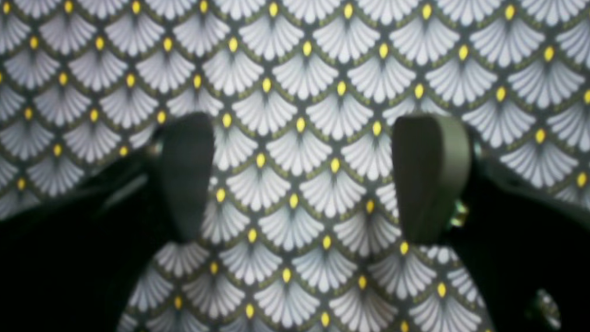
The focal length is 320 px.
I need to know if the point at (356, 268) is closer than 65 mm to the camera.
no
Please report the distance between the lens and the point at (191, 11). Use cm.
16.8 cm
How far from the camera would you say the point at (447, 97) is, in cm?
15.4 cm
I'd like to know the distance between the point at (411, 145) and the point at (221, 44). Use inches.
4.8 in
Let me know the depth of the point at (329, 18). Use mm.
160 mm
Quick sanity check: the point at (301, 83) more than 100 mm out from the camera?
yes
